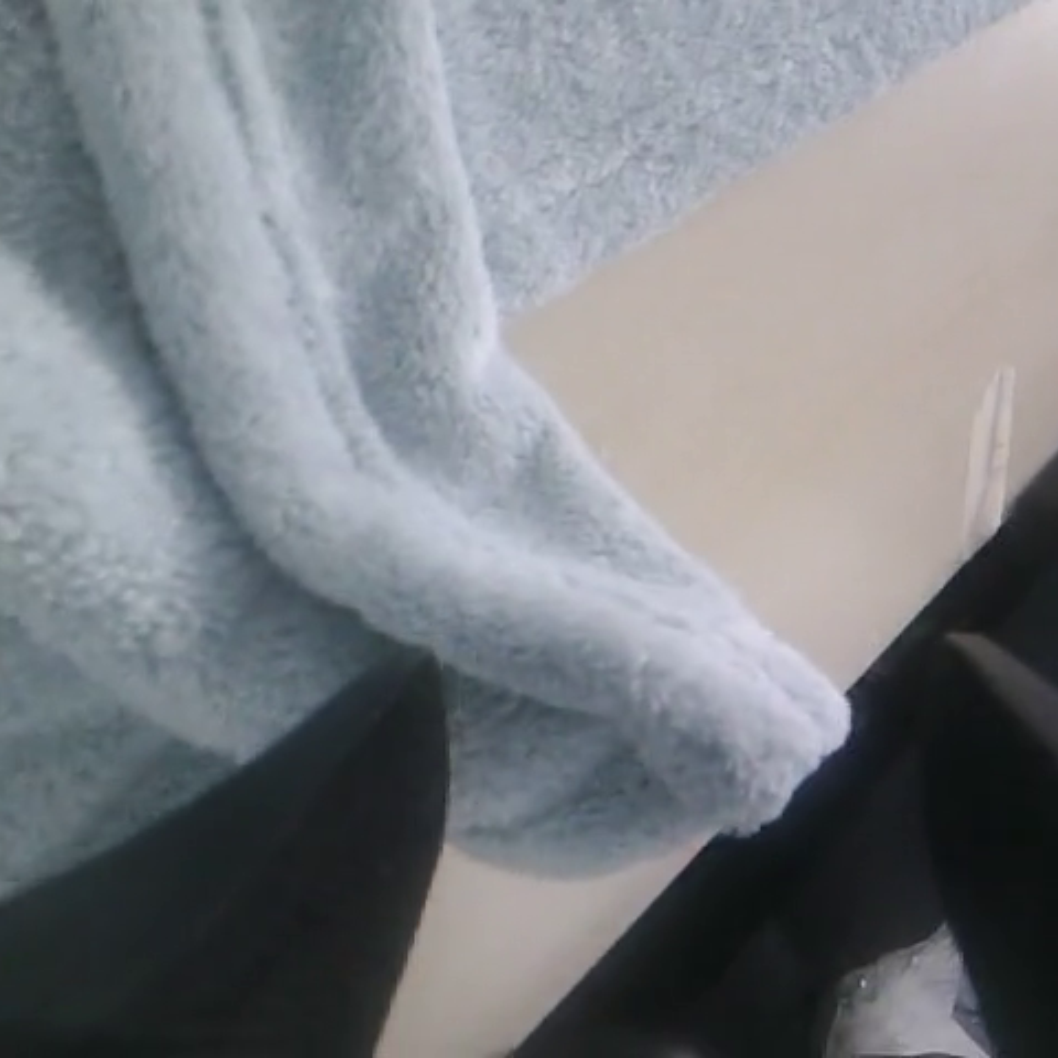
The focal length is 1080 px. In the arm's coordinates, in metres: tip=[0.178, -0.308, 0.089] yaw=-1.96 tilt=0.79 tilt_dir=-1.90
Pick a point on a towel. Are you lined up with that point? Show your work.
Towel: pixel (247, 441)
Spot straight below the gripper: (448, 628)
Gap right in the picture ≈ -0.012 m
Gap up in the picture ≈ 0.023 m
Picture right, in the arm's axes = (cos(yaw), sin(yaw)) = (cos(-1.96), sin(-1.96)) = (-0.379, -0.925)
Picture up, in the arm's axes = (-sin(yaw), cos(yaw)) = (0.925, -0.379)
Move = gap right * picture right + gap up * picture up = -0.012 * (-0.379, -0.925) + 0.023 * (0.925, -0.379) = (0.026, 0.002) m
Target = tip + move = (0.178, -0.308) + (0.026, 0.002) = (0.204, -0.306) m
Length of the move = sqrt(0.026^2 + 0.002^2) = 0.026 m
Lined up (within 0.02 m)? 0.026 >= 0.02, so no
